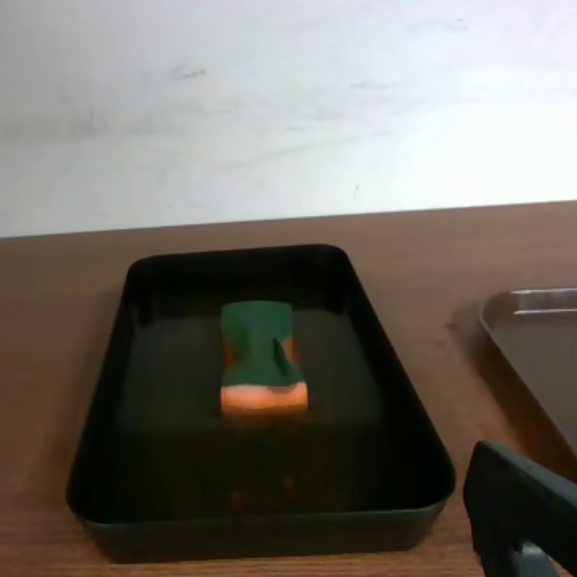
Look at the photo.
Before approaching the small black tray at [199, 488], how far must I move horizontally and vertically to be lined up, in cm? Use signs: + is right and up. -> -0.8, -15.8
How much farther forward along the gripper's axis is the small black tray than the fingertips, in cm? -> 14.4
